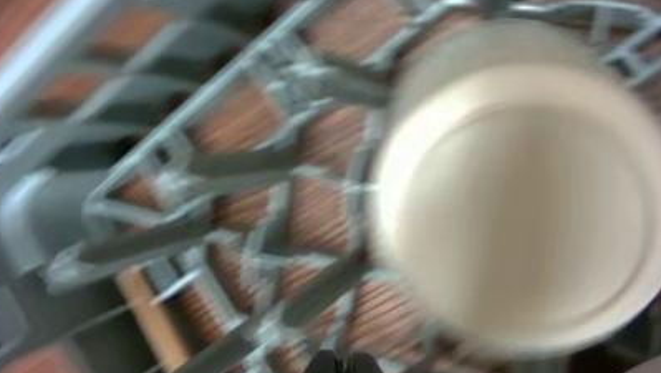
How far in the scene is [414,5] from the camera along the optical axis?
0.21m

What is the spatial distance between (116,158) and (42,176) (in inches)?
1.61

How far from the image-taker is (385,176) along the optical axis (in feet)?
0.35

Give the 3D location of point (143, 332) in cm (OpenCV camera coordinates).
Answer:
(-8.9, 6.9, 25.7)

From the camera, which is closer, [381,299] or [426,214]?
[426,214]

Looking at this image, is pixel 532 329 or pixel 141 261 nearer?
pixel 532 329

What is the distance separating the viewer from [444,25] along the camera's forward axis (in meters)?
0.21

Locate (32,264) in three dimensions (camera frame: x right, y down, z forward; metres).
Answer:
(-0.126, 0.033, 0.230)

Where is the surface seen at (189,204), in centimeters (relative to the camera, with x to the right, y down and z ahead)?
(-6.4, 0.8, 24.5)

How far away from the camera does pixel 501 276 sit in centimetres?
10.3

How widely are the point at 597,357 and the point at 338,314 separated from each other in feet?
0.34

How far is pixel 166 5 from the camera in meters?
0.17

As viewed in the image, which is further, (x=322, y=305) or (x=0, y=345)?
(x=0, y=345)

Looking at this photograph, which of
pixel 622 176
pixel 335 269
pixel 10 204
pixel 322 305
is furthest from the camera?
pixel 10 204

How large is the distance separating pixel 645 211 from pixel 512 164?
0.083 ft

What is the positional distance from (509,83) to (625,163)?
0.082 ft

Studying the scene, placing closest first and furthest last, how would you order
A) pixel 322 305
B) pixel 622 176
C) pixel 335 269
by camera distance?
pixel 622 176 → pixel 322 305 → pixel 335 269

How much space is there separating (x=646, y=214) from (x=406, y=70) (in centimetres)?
13.3

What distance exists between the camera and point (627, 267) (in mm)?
99

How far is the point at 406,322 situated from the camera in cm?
22.7

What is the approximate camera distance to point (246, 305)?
0.25 metres

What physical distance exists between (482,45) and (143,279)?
0.676 feet

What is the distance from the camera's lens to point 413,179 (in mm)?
103
